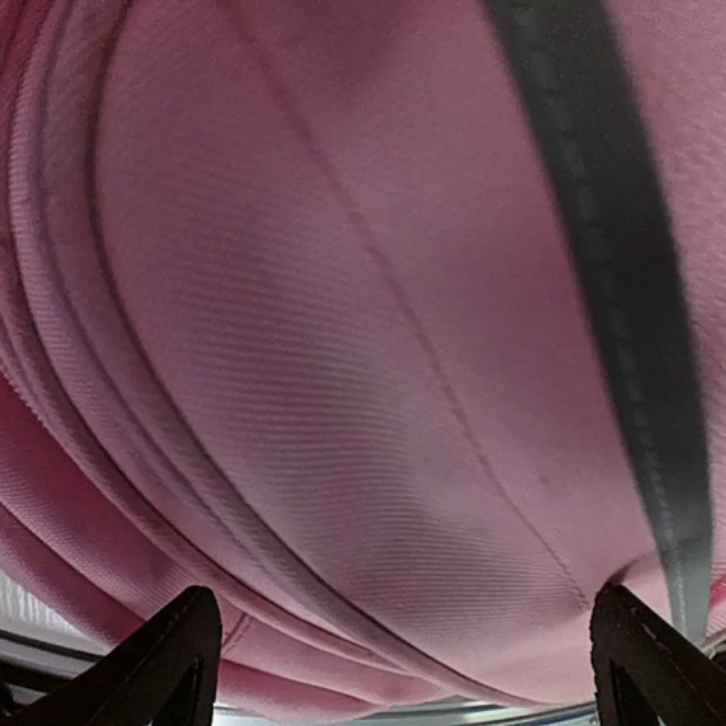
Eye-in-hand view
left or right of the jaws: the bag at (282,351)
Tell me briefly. To reach the bag at (282,351), the hand has to go left.
